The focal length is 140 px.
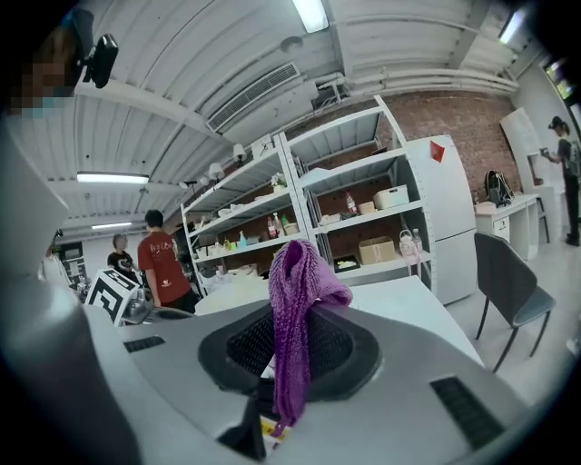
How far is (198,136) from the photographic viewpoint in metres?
1.707

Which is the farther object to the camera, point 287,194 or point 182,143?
point 182,143

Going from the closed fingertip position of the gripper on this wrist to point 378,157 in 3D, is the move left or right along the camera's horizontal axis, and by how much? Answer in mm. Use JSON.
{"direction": "right", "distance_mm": 681}

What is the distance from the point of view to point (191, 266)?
8.574 feet

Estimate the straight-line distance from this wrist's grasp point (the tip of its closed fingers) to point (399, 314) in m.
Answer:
0.371

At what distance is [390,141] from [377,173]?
1.806 feet

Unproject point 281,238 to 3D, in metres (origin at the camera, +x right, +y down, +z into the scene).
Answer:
(-0.089, 0.055, 1.292)

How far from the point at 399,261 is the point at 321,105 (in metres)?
2.104

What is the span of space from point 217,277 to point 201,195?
1183 mm

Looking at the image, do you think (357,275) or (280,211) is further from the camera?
(280,211)

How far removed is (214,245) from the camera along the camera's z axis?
182.8cm

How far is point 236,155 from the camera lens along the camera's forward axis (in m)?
1.478

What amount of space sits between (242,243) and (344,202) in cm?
133.7

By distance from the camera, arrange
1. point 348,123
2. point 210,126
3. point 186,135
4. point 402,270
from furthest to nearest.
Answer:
point 186,135 → point 210,126 → point 402,270 → point 348,123

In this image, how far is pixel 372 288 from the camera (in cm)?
43.6

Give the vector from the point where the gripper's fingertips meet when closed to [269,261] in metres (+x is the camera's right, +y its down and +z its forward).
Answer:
(-0.343, 0.400, 2.032)

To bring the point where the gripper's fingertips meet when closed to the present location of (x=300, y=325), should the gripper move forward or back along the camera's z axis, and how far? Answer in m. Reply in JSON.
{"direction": "back", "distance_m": 0.019}

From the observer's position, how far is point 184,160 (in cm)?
208.5

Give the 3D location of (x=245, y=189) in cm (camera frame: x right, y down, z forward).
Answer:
(-70.2, -66.5, 200.3)

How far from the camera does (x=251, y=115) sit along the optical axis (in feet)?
4.575

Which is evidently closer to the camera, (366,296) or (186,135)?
(366,296)

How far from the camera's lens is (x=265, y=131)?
1.751 metres

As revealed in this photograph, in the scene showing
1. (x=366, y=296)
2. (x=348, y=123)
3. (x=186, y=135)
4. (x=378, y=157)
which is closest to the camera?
(x=366, y=296)

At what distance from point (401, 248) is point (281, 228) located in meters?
1.120

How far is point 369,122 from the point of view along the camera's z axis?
101.1cm

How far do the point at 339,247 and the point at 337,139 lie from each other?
127.4 cm

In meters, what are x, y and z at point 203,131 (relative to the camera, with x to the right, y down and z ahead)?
(-1.220, -1.416, 1.469)
